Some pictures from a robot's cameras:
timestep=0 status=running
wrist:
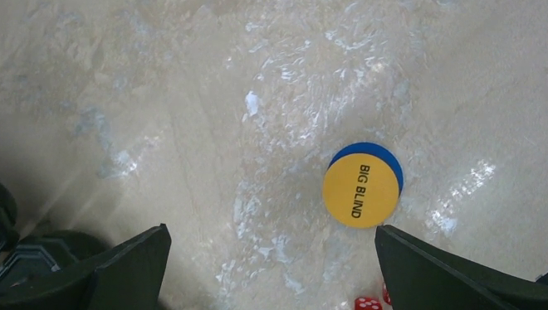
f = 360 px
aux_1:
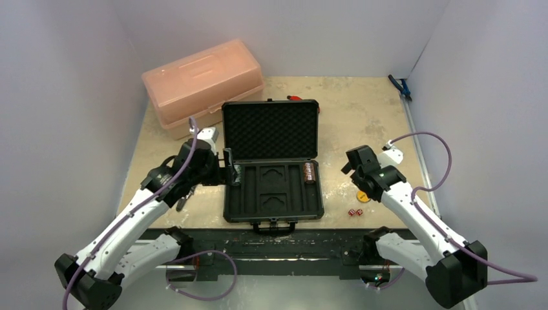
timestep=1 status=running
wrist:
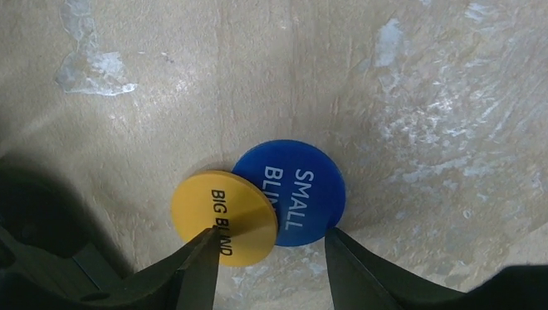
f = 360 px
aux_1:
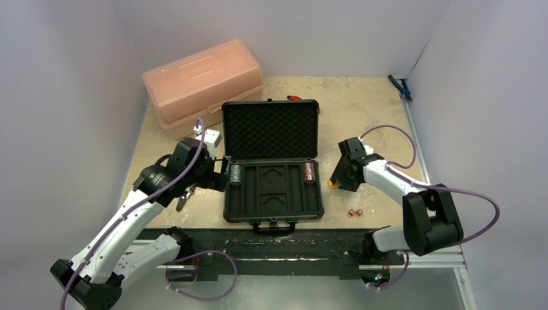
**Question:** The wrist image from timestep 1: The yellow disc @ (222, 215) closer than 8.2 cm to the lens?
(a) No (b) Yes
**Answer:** a

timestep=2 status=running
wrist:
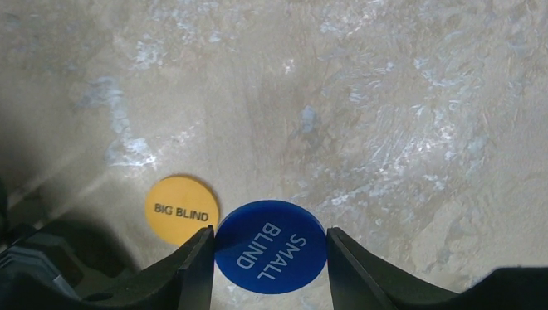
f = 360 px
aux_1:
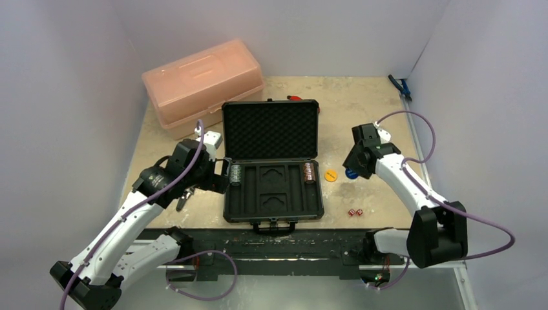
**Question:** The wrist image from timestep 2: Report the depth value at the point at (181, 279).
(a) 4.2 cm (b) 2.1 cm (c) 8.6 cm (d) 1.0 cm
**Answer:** c

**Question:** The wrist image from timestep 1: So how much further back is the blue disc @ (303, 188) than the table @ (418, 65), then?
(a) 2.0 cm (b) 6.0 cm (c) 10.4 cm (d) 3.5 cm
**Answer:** a

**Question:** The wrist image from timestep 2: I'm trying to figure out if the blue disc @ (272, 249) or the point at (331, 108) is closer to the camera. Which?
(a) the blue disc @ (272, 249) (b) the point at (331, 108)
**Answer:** a

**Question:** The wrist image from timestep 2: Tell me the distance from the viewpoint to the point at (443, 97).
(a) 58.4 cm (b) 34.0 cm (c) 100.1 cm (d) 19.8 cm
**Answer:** d

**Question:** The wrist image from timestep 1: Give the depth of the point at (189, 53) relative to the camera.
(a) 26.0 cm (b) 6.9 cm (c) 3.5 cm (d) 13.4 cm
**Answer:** d

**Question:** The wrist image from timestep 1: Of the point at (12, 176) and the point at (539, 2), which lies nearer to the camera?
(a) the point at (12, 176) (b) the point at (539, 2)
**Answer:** b

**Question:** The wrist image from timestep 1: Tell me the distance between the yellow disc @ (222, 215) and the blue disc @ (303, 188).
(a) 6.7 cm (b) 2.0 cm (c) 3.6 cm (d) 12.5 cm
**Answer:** c

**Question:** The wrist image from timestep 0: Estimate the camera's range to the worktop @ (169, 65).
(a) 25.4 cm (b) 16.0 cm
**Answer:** a

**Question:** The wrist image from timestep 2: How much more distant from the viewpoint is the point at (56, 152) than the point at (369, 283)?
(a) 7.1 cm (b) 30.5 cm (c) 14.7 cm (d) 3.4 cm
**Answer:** c

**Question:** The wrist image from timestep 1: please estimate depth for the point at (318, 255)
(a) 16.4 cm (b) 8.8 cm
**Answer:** a

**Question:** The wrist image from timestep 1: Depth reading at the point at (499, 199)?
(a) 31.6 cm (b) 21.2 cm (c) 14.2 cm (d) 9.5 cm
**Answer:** c

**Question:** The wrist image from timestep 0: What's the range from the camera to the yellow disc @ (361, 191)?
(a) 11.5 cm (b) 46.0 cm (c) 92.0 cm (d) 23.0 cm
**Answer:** d

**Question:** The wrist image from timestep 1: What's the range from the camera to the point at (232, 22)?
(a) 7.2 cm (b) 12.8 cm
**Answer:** b

